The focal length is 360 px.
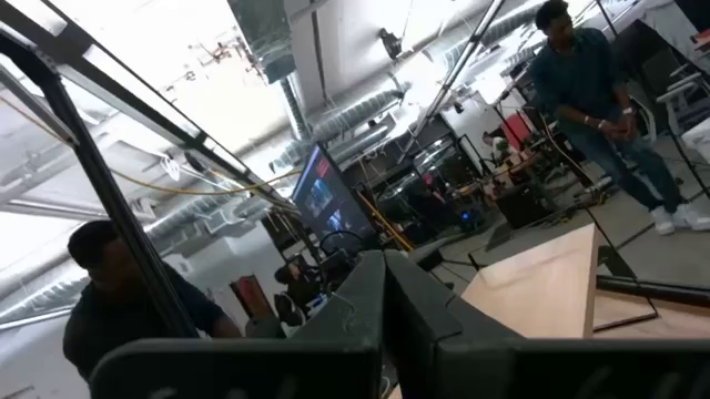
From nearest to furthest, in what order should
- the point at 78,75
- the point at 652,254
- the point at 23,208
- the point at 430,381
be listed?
1. the point at 430,381
2. the point at 78,75
3. the point at 652,254
4. the point at 23,208

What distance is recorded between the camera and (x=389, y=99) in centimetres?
449.2

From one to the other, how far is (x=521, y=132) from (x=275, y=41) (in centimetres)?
339.2

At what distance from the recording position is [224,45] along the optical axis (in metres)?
2.66

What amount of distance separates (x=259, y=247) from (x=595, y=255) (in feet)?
15.02

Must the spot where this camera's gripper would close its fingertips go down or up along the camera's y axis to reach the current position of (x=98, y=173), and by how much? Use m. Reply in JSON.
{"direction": "up", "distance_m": 0.077}

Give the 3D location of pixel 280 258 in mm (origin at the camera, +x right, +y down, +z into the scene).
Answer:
(-942, 740, 4687)

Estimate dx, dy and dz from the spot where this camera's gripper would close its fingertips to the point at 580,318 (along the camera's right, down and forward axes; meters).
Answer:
(0.194, 0.086, 0.210)

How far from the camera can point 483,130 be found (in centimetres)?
503.9

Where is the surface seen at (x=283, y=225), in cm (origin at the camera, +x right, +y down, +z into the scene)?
(-90.7, 31.1, 473.7)

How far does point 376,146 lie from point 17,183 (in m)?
3.74

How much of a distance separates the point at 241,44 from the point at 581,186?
13.680 ft

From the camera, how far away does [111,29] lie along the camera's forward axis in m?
2.10

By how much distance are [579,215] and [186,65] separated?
4077mm

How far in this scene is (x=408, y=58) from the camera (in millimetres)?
4339

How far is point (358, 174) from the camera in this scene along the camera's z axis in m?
5.21

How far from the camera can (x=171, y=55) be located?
8.187 ft

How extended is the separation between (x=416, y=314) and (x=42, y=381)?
16.609 ft

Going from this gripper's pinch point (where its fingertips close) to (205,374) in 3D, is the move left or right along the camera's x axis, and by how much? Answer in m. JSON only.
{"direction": "left", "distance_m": 0.025}

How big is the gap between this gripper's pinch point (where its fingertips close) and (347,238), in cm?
123.6

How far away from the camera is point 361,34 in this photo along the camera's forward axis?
3509 millimetres

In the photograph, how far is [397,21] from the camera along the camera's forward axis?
3.63 m

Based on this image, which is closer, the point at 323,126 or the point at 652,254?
the point at 652,254

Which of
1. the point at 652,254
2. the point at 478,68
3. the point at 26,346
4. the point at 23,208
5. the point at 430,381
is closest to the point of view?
the point at 430,381

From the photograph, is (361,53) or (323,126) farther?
(323,126)

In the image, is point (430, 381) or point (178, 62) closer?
point (430, 381)

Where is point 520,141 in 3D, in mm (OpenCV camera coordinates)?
(2118, -763, 4518)
